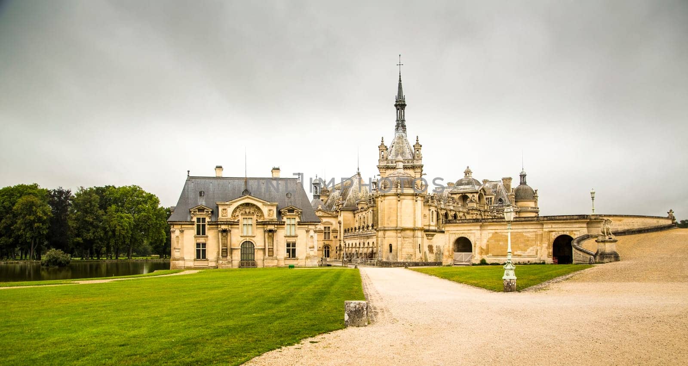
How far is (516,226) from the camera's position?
47156mm

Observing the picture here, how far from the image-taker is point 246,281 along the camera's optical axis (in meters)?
24.5

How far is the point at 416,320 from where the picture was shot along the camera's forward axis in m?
12.6

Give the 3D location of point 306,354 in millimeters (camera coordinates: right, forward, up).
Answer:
(-718, 9023, -3301)

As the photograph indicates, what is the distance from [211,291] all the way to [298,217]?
95.2 feet

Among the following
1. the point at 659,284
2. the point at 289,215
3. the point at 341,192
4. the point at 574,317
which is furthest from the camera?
the point at 341,192

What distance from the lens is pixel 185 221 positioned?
4606cm

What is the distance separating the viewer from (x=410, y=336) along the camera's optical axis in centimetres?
1062

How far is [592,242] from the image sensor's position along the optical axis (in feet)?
115

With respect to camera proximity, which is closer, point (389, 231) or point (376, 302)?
point (376, 302)

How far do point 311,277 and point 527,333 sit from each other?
713 inches

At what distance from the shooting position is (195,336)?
10.1 m

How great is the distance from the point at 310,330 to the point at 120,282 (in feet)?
61.2

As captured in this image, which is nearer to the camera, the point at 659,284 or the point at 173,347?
the point at 173,347

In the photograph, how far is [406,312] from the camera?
1410 centimetres

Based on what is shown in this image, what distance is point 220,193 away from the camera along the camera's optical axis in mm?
48625

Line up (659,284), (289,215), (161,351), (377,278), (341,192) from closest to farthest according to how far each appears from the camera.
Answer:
(161,351), (659,284), (377,278), (289,215), (341,192)

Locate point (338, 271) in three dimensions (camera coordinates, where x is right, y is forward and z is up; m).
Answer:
(-0.42, 36.31, -6.87)

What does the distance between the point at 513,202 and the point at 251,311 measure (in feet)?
234

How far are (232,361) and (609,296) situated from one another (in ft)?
44.7

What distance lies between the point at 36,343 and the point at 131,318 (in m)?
2.80

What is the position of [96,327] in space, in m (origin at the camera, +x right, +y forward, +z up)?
(-5.92, 11.16, -3.45)

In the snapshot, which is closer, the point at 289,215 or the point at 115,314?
the point at 115,314
